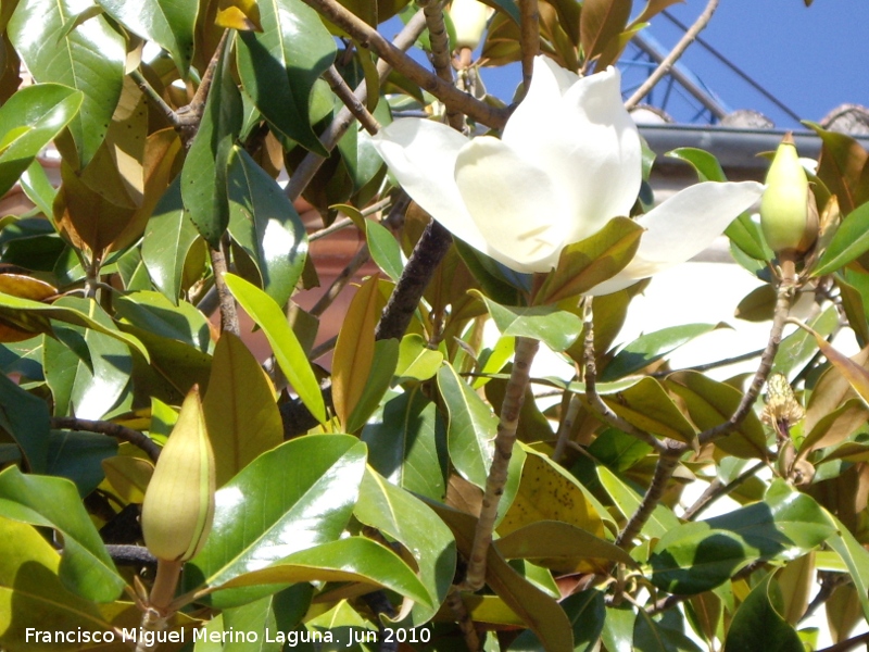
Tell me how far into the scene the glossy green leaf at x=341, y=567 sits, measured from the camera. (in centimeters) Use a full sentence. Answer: The camera sees the glossy green leaf at x=341, y=567 at a depth of 76 cm.
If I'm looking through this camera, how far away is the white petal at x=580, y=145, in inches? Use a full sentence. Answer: The white petal at x=580, y=145 is at a depth of 29 in.
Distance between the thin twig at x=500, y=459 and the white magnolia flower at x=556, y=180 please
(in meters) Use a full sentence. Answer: A straight line from the thin twig at x=500, y=459 to the white magnolia flower at x=556, y=180 would be 0.17 m long.
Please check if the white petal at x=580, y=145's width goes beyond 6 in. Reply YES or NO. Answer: NO.
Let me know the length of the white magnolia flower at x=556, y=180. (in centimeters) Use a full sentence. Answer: From one end to the other, the white magnolia flower at x=556, y=180 is roughly 21 cm.
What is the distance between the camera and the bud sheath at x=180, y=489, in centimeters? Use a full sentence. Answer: The bud sheath at x=180, y=489 has a depth from the camera of 72 cm.
